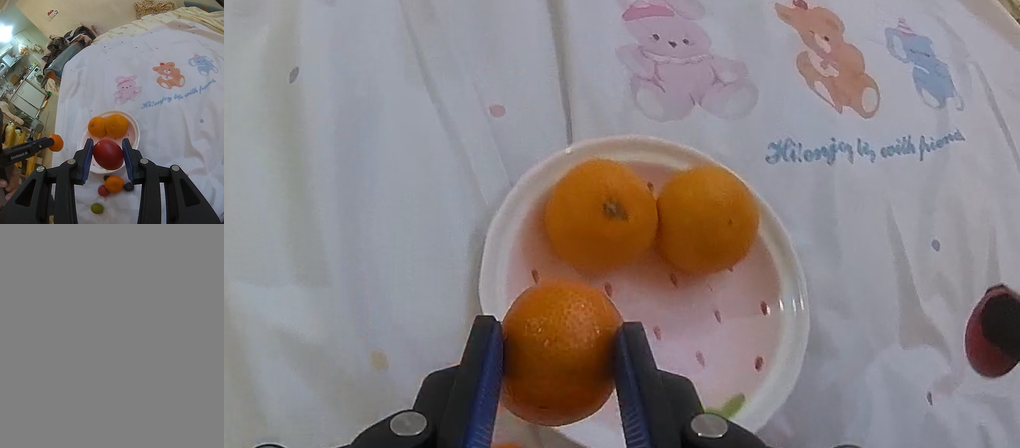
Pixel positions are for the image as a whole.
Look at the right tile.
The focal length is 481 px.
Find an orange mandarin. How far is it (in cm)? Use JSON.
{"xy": [560, 364], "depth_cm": 11.7}
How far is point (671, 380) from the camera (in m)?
0.093
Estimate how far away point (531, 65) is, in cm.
32.8
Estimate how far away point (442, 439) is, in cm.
7.6
